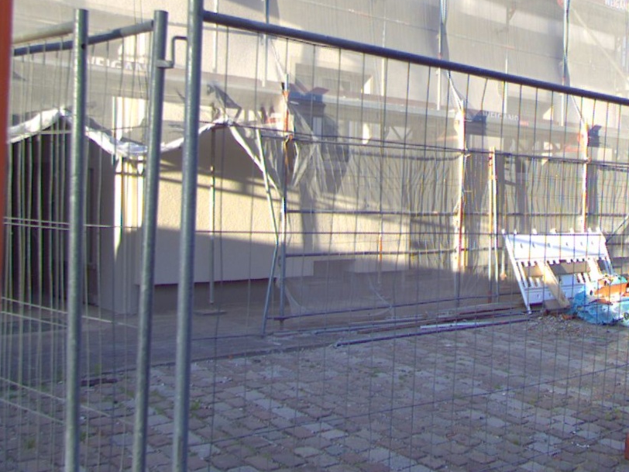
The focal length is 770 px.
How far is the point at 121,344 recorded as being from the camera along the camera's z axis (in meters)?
7.09

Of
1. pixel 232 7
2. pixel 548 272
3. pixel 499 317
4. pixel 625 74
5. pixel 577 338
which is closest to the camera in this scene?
pixel 232 7

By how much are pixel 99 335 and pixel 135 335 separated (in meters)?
0.33

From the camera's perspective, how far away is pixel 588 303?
9308 millimetres

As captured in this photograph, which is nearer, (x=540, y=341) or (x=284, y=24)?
(x=284, y=24)

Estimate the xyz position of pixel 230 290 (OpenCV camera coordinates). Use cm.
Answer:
(-102, 64, 961)

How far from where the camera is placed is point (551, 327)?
27.9 ft

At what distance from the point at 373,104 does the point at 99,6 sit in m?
6.41

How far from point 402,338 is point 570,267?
350cm

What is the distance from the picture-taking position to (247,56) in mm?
9469

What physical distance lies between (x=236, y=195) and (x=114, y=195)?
4.65ft

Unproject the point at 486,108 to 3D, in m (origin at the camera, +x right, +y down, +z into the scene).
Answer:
(2.23, -1.58, 9.81)

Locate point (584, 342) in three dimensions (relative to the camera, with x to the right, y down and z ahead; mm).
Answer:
(2817, 1066, 7854)

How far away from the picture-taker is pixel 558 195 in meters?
13.2

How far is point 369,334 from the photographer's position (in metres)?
7.84

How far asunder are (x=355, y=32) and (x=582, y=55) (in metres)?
12.3

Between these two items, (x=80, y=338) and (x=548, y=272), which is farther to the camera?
(x=548, y=272)

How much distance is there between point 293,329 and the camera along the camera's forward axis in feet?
25.4

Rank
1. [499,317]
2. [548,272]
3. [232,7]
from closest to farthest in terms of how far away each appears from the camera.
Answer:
1. [232,7]
2. [499,317]
3. [548,272]

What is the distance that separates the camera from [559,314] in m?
9.34

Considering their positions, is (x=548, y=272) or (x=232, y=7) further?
(x=548, y=272)

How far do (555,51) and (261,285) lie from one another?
5.23 meters

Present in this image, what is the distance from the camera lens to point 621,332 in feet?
27.5
